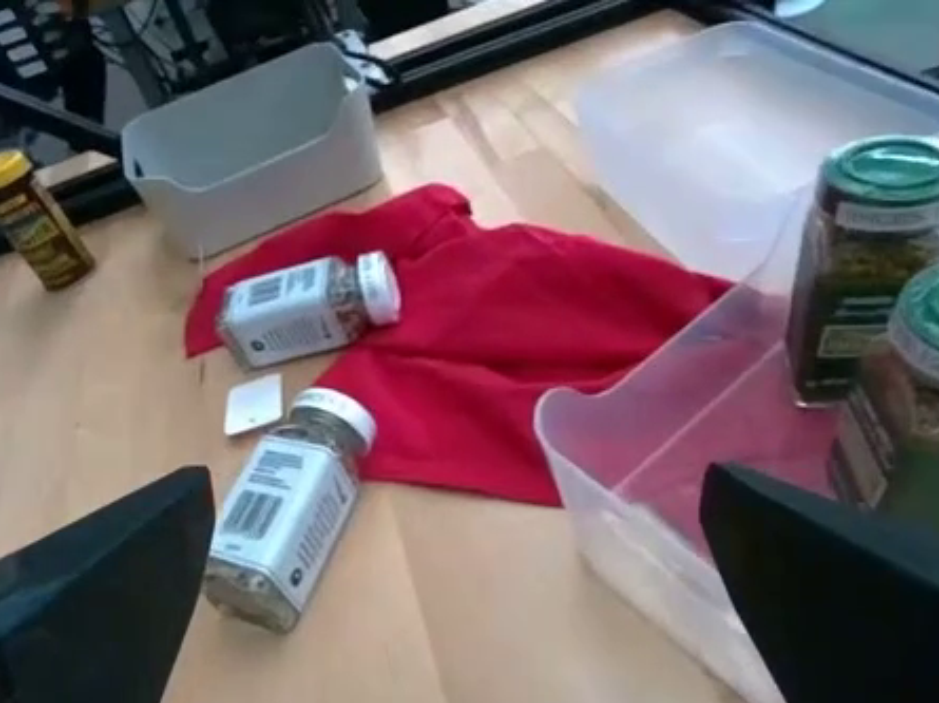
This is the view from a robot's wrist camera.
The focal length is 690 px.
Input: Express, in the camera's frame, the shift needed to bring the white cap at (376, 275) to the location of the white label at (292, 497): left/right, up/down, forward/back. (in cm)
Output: 3.4 to the left, 11.1 down and 9.8 back
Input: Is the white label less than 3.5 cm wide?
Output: no
